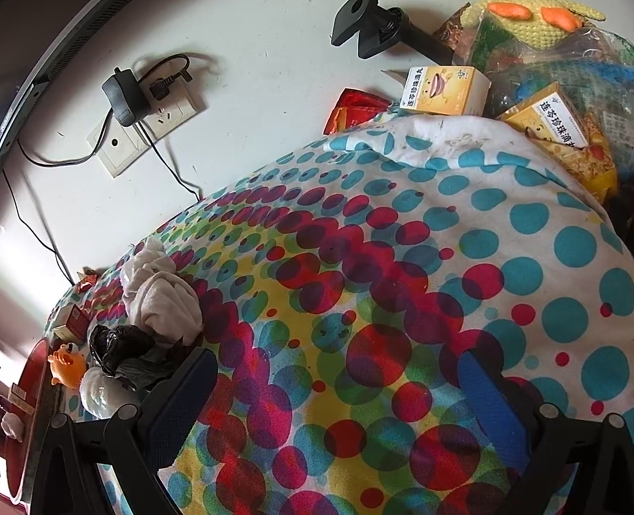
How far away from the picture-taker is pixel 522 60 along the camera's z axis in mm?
197

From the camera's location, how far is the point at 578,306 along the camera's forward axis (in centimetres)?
9.0

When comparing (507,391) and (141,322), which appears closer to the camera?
(507,391)

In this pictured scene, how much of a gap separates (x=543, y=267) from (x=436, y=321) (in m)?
0.065

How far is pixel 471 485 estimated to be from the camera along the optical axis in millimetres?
73

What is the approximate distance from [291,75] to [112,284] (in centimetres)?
41.0

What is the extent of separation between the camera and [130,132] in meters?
0.312

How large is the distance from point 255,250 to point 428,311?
0.158 metres

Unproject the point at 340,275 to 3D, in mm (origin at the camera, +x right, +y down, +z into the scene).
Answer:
(15, 11, 180)

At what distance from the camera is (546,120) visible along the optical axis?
152 mm

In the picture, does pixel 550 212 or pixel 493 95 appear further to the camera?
pixel 493 95

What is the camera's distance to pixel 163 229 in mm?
405

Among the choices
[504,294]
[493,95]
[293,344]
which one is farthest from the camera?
[493,95]

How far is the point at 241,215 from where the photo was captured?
0.309 meters

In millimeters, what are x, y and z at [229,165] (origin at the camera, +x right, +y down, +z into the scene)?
(-127, -132, 383)

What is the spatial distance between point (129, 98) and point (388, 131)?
0.301 meters

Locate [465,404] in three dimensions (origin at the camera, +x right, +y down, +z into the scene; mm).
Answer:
(61, 62, 97)

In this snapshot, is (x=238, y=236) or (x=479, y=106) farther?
(x=238, y=236)

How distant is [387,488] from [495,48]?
390mm

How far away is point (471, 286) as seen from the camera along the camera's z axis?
0.440 feet

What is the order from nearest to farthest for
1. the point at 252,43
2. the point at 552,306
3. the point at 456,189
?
the point at 552,306 < the point at 456,189 < the point at 252,43

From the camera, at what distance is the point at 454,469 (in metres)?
0.081

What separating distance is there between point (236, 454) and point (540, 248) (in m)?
0.199
